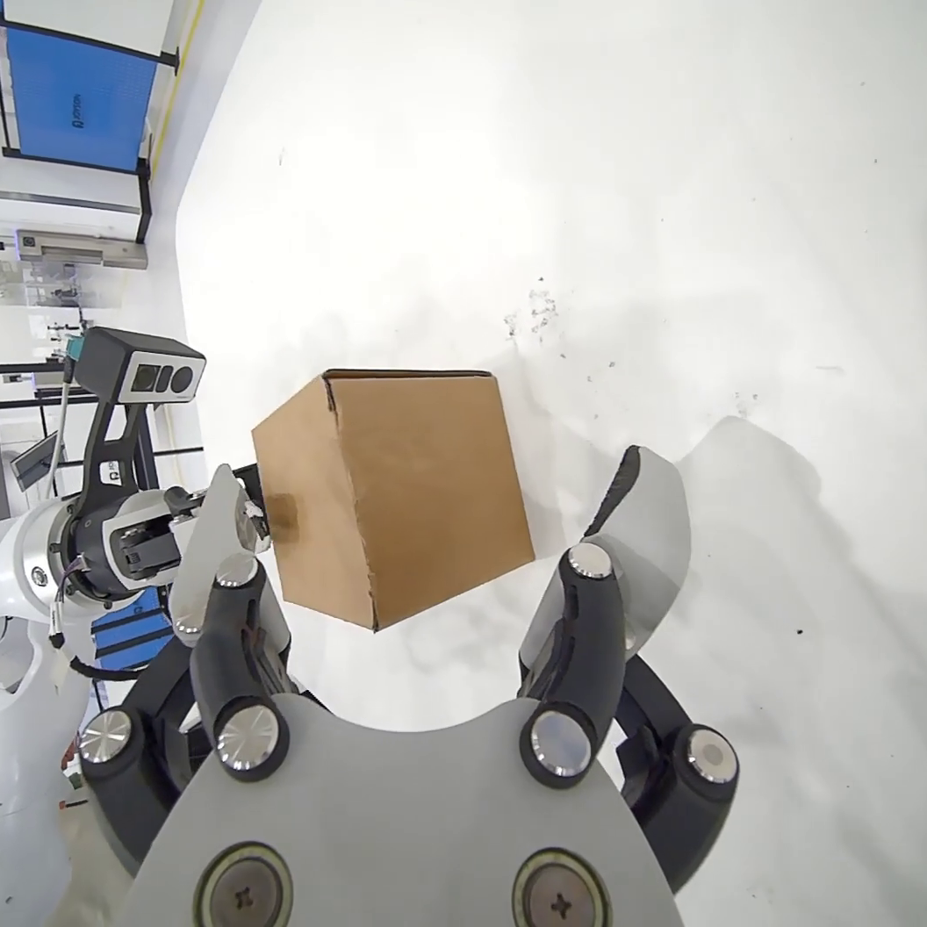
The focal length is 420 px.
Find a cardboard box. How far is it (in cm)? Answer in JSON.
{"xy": [389, 474], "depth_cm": 14.5}
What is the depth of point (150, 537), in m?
0.21
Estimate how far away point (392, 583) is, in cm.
13.9
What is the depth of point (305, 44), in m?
0.27
